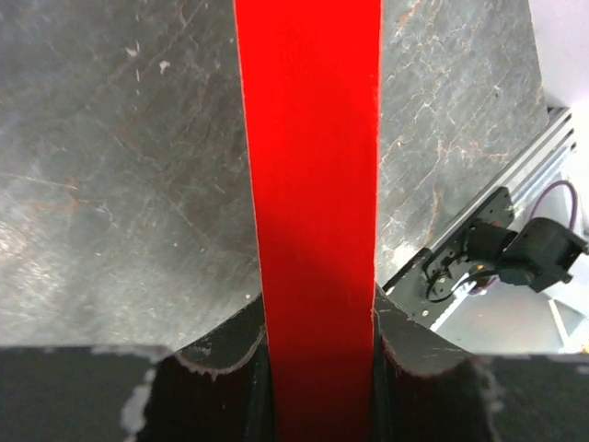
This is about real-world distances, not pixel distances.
Query: Compute the norm of the vector from the spot at <321, 151> to the spot at <98, 63>.
Result: Approximately 0.315 meters
Query: What's the as-the-crow-flies distance from the spot at <481, 72> to the spot at <575, 152>?
Result: Approximately 0.320 meters
Query: how far away is the spot at <572, 47> from the camera in this shot
Result: Approximately 0.582 meters
